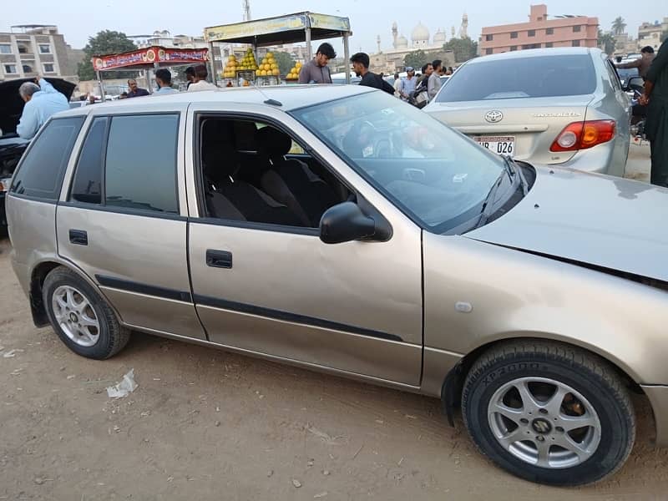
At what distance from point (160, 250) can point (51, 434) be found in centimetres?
115

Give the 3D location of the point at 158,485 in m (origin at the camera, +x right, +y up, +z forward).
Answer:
(-0.80, -1.07, 2.50)

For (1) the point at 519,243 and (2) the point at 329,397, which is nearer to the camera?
(1) the point at 519,243

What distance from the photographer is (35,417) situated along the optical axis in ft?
10.2

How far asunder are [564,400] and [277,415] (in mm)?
1475

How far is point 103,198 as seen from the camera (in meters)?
3.14

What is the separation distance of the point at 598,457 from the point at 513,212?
1.06 m

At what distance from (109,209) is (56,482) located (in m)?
1.42

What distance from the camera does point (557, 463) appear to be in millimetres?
2260

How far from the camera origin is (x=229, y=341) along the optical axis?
2.96 metres

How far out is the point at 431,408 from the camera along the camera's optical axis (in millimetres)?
2889

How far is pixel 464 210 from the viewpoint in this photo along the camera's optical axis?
2.52m

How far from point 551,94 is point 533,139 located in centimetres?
65

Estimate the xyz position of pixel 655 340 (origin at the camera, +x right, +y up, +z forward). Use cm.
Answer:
(111, -31, 189)

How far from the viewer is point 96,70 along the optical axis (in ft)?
55.8

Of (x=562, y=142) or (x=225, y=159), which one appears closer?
(x=225, y=159)

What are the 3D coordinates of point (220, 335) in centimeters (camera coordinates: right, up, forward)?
(-62, -46, 296)

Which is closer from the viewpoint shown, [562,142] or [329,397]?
[329,397]

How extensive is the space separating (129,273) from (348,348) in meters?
1.36

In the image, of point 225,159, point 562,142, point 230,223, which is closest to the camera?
point 230,223

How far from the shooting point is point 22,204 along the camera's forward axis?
3527mm

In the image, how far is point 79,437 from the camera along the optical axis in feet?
9.46

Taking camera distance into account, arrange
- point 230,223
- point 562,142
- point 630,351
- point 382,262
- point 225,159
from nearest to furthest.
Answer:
point 630,351
point 382,262
point 230,223
point 225,159
point 562,142
